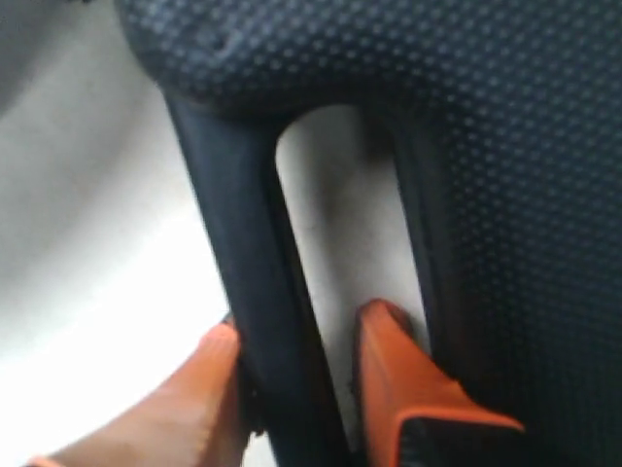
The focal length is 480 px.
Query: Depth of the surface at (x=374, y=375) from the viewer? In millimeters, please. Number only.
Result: 94
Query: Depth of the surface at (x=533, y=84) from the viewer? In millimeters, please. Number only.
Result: 76
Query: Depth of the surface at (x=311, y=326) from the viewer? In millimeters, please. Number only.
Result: 91
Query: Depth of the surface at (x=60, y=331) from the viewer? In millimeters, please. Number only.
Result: 125
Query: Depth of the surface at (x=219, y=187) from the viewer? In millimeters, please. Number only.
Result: 78
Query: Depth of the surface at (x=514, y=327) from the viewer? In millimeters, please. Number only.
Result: 90
